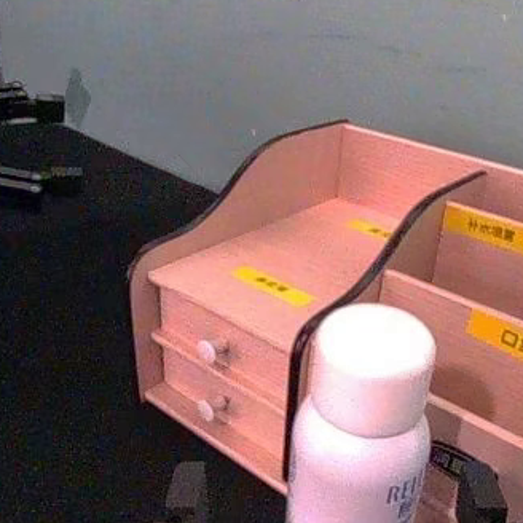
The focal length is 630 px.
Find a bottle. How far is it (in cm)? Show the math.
Position in the image: (362, 440)
Edges: (292, 455), (425, 467)
Apparent span = sqrt((425 - 292)^2 + (467 - 455)^2) = 134 px
Physical span: about 4.1 cm
Distance = focal length * physical span / apparent span = 630 * 4.1 / 134 = 19.3 cm
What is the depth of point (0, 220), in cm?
58.0
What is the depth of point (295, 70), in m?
0.56
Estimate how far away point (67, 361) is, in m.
0.40
